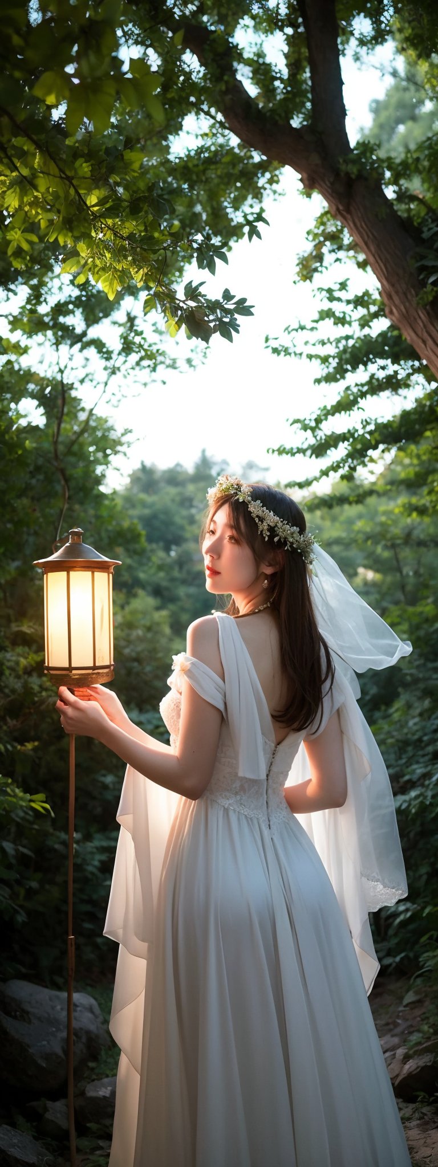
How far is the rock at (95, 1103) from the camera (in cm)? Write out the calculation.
Edges: (95, 1080), (95, 1124)
Real size: about 18.1 cm
Size in pixels = 1124 - 1080 = 44 px
Focal length: about 810 px
Depth = focal length * real size / size in pixels = 810 * 18.1 / 44 = 333.2 cm
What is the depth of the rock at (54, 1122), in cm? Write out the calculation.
Edges: (60, 1099), (60, 1141)
Real size: about 16.1 cm
Size in pixels = 1141 - 1099 = 42 px
Depth = focal length * real size / size in pixels = 810 * 16.1 / 42 = 310.5 cm
